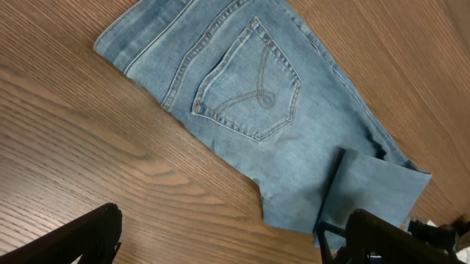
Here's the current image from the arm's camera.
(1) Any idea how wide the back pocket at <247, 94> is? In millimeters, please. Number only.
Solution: 138
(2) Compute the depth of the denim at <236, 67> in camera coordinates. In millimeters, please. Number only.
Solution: 321
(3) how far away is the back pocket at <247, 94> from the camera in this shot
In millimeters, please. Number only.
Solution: 333
